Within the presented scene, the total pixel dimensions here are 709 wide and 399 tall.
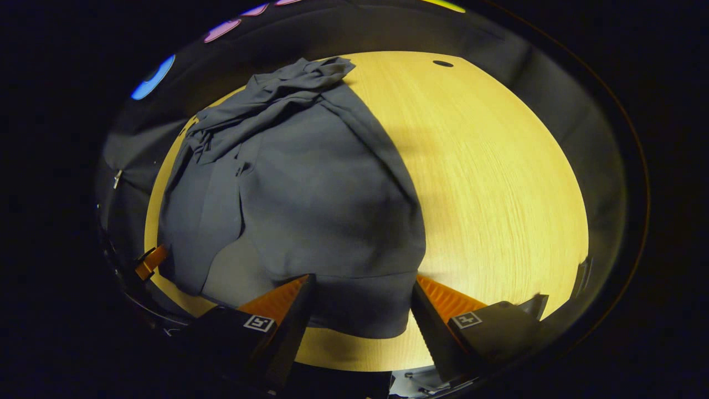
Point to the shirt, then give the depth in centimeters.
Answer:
(310, 188), 18.1 centimeters

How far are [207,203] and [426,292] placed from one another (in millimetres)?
302

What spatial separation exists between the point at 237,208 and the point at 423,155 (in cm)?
23.0

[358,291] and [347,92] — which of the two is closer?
[358,291]

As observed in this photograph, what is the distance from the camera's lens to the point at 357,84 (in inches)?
10.10

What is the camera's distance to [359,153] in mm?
190

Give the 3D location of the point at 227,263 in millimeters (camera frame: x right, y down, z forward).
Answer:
(-157, 83, 165)

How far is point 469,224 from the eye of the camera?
0.477ft

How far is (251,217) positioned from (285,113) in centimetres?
19.1

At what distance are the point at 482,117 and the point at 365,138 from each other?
19.5 cm

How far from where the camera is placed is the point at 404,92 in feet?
0.76

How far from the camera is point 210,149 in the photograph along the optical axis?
0.24 m

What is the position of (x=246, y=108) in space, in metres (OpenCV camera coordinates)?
(-0.193, -0.192, 0.227)

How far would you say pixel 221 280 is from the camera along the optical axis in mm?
158

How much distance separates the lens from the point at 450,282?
13.0 cm

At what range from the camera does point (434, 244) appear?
146 millimetres

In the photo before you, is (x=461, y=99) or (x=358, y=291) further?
(x=461, y=99)
